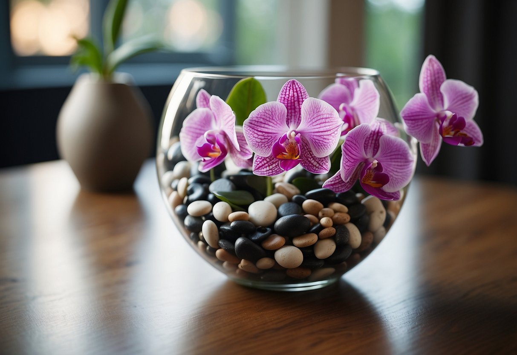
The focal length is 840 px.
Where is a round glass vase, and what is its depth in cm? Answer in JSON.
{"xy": [284, 184], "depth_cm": 67.9}
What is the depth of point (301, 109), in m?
0.636
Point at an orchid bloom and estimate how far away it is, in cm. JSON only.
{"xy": [441, 111], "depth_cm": 69.5}
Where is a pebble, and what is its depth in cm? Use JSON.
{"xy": [292, 225], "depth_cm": 64.9}
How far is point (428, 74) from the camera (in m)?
0.692
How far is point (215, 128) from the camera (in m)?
0.675
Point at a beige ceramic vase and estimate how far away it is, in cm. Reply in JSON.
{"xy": [105, 132], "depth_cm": 107.0}
